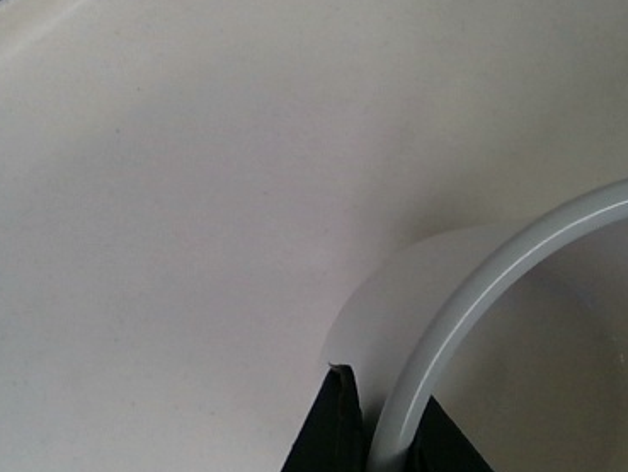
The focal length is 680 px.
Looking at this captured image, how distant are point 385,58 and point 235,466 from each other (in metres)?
0.121

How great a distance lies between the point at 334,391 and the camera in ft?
0.300

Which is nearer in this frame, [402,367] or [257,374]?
[402,367]

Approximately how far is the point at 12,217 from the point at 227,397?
77mm

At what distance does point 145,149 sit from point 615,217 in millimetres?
139

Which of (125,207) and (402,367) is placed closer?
(402,367)

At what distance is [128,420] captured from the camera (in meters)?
0.181

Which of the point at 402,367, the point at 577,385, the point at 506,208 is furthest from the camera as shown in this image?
the point at 506,208

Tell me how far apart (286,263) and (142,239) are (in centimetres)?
4.0

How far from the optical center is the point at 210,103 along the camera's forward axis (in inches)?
7.56

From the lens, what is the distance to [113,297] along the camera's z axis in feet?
0.605

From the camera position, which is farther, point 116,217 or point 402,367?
point 116,217

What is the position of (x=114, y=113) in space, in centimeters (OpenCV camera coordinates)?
(-5.6, -3.4, 19.0)

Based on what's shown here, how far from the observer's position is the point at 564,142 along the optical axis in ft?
0.646

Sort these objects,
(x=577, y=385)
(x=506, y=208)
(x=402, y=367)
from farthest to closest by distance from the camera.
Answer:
(x=506, y=208), (x=577, y=385), (x=402, y=367)

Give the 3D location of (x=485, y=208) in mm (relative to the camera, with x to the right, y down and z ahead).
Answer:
(48, -8, 193)

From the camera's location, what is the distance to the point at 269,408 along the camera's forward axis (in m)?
0.183

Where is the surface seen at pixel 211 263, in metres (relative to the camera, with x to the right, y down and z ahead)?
(-0.028, 0.008, 0.187)

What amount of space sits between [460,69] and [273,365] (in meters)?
0.100

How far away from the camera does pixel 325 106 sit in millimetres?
194

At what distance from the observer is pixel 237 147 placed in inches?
7.52

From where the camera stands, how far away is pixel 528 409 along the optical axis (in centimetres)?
17.6

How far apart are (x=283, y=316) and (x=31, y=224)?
0.074 m
